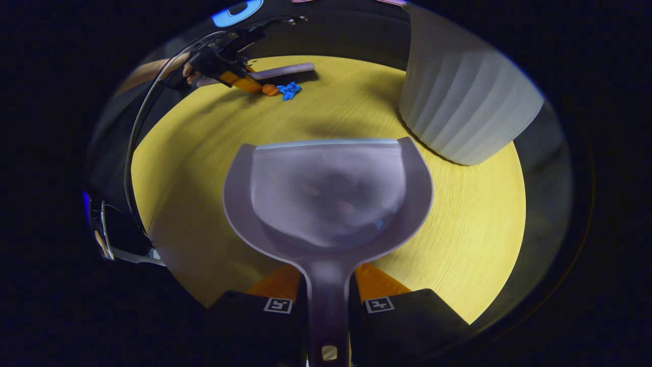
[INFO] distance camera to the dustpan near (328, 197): 16.3 centimeters
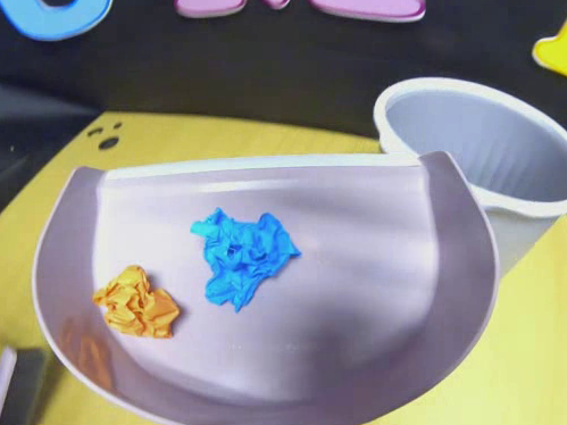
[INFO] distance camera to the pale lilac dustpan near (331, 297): 15.6 centimeters
